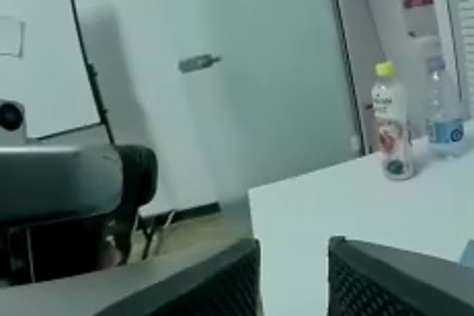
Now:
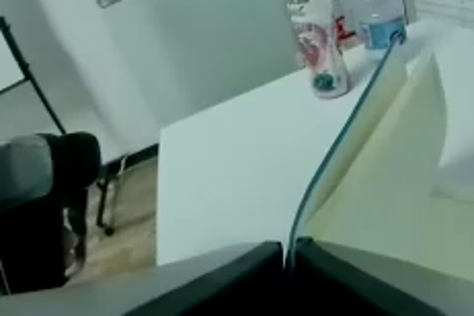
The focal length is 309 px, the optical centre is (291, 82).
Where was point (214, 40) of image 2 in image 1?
[278, 117]
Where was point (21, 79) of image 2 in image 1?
[97, 122]
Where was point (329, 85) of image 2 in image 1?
[399, 169]
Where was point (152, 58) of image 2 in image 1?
[220, 126]
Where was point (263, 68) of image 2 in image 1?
[320, 149]
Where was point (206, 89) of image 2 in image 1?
[264, 161]
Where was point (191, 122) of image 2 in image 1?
[277, 187]
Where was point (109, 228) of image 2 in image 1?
hidden
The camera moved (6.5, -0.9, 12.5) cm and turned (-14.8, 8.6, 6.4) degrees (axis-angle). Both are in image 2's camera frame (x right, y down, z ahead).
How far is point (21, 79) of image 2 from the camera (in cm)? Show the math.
Match in image 1: (97, 122)
Lens distortion: too large to triangulate
Depth ≈ 121.4 cm
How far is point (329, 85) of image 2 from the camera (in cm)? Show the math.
Match in image 1: (399, 169)
Lens distortion: too large to triangulate
Depth ≈ 45.3 cm
